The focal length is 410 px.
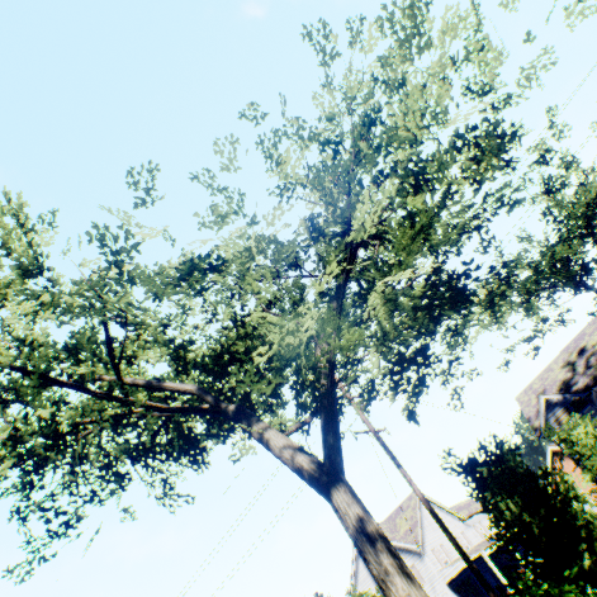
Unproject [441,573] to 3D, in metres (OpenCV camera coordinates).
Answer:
(12.50, 23.73, 36.01)

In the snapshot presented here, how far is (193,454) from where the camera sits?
1097cm

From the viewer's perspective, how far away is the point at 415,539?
126 ft

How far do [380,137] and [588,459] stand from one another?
67.3 ft

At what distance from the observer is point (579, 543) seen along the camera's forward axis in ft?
33.2

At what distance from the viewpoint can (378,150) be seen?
851cm

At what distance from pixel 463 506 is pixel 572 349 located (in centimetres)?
2484

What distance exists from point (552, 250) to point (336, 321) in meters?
25.8

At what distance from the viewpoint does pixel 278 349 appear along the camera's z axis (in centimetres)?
611

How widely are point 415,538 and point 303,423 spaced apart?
37.6 m

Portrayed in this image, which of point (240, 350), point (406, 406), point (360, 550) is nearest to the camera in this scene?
point (360, 550)

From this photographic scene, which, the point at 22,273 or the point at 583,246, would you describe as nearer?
the point at 22,273

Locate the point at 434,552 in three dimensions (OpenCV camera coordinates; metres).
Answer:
(12.64, 23.34, 38.37)

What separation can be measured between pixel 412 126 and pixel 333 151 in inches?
110

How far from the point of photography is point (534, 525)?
1058 cm

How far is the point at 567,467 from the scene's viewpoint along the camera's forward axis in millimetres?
48696

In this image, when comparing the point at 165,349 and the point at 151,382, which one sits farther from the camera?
the point at 151,382

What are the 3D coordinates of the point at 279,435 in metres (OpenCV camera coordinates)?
(-0.32, 2.40, 7.34)

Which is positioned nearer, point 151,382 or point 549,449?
point 151,382

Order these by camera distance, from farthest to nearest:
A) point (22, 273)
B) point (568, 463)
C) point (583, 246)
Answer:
point (568, 463) → point (583, 246) → point (22, 273)

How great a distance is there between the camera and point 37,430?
28.8 feet

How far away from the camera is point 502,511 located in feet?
37.7

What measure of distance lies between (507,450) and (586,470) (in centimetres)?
1120
